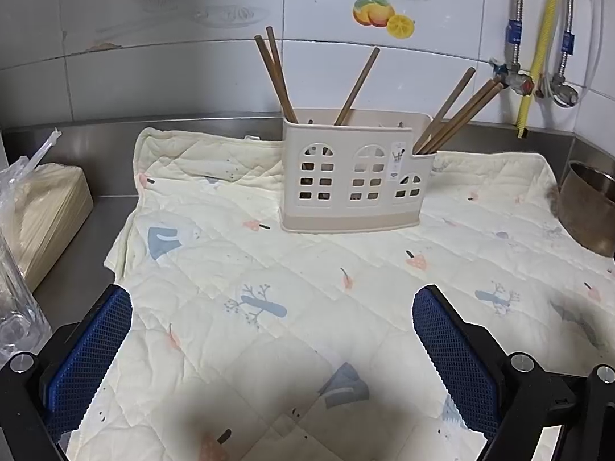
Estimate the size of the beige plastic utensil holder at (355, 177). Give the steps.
Real size ≈ 15.5 cm
Edges: (357, 231), (359, 109)
Apparent size = √((359 − 357)² + (231 − 109)²) = 122 px
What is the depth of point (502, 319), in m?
0.292
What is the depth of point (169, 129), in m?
0.482
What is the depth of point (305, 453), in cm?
19.5
